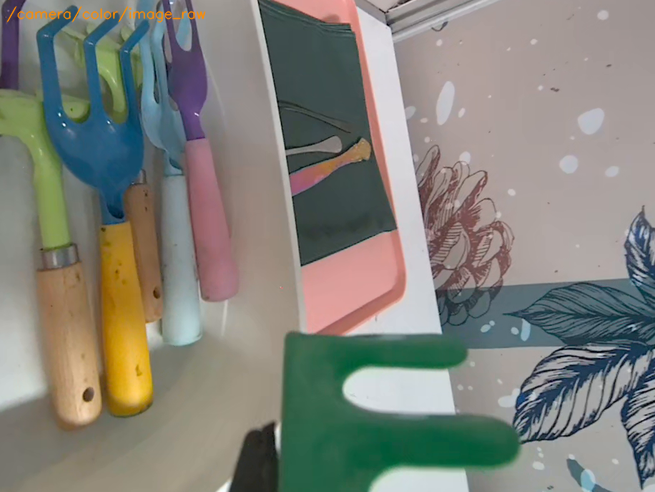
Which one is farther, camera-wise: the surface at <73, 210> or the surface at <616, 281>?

The surface at <616, 281> is farther.

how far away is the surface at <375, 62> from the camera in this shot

67.4 cm.

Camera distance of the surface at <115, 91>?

27.5 cm from the camera.

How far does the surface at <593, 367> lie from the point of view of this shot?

Looks like 72.9 cm.

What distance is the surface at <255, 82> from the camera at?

It's 32.3 cm away.

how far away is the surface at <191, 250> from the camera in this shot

Approximately 31.3 cm.

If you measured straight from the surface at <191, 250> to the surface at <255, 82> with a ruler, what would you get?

11.6 cm or so.

